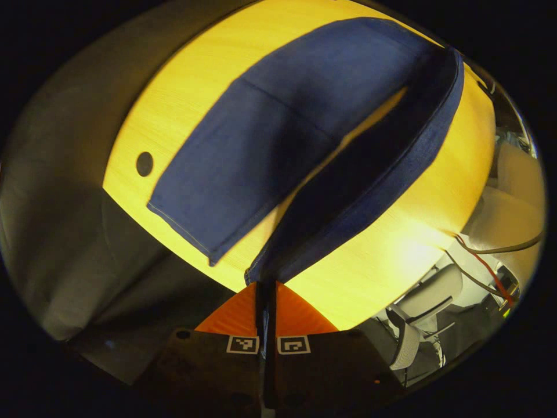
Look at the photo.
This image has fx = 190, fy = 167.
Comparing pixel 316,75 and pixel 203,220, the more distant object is pixel 203,220.
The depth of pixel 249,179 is 261 millimetres.
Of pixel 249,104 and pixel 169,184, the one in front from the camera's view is pixel 249,104.
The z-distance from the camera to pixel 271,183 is 259 millimetres.
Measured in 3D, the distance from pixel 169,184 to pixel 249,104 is 200 millimetres.
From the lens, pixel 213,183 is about 269 millimetres away.
